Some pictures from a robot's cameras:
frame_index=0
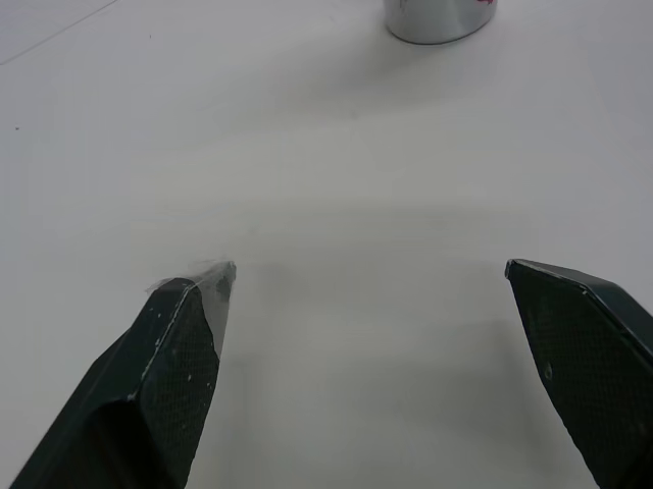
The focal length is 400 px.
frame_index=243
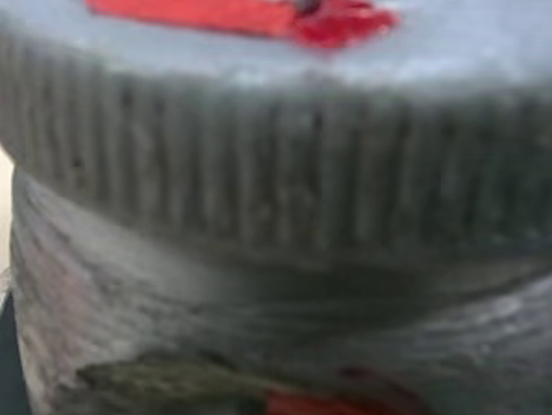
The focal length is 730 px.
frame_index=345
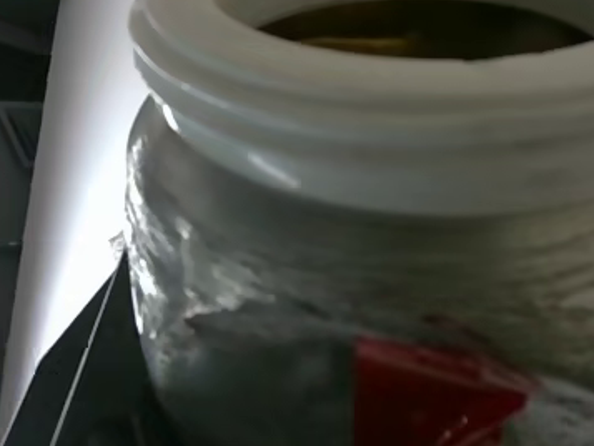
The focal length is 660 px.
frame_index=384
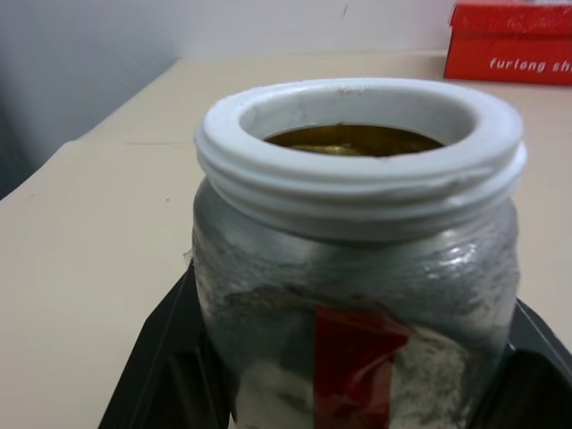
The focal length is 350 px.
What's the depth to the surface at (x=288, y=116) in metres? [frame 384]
About 0.068 metres

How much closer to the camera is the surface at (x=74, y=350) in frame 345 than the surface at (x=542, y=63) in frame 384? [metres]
0.324 metres

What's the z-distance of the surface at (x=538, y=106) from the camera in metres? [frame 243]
About 0.045 metres

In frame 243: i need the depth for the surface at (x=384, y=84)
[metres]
About 0.044 metres

